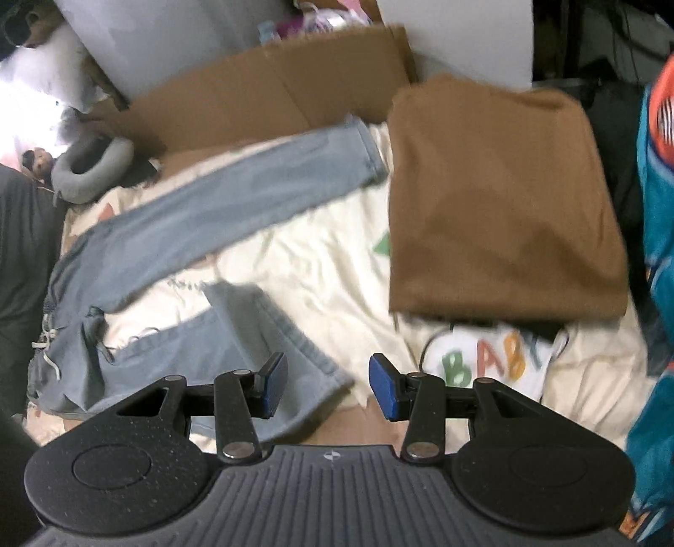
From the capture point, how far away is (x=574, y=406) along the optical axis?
237 mm

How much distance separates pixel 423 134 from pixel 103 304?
2.149 feet

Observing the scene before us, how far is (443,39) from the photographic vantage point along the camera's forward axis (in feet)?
1.12

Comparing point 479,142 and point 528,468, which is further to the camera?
point 479,142

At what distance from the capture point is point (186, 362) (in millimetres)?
403

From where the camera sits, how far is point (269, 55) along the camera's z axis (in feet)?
1.45

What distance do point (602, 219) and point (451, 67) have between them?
1.072 ft

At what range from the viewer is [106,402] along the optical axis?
0.40 metres

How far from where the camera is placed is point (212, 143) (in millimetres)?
710

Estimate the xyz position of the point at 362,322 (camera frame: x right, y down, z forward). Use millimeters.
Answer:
(29, 40, 357)

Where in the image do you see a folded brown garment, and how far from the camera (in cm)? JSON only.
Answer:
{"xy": [497, 202], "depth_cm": 28.1}

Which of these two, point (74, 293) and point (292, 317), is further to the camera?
point (74, 293)

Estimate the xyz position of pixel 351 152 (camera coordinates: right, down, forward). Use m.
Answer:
(0.025, -0.220, 0.481)

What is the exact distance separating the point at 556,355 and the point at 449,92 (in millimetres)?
360

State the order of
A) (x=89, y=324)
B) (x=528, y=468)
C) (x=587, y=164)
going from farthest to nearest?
(x=89, y=324), (x=587, y=164), (x=528, y=468)

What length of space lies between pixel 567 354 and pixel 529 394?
67 mm

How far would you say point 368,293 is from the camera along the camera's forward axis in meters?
0.37

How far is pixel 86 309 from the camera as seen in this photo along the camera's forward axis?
528mm
